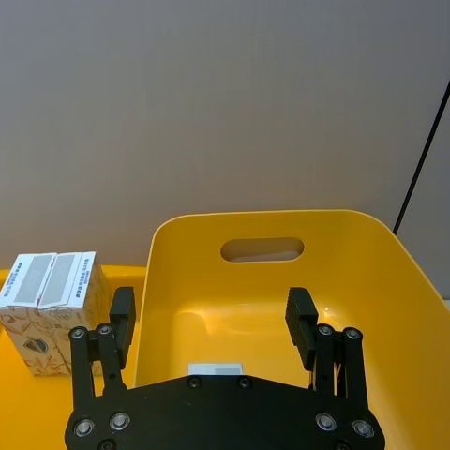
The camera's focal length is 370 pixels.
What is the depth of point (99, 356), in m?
0.144
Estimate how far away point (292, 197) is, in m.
0.330
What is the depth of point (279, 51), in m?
0.253
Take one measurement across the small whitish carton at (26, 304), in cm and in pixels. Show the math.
True size ≈ 11.0 cm
Edges: (20, 254), (36, 374)
Size in pixels = √((36 − 20)² + (374 − 254)²) = 121 px
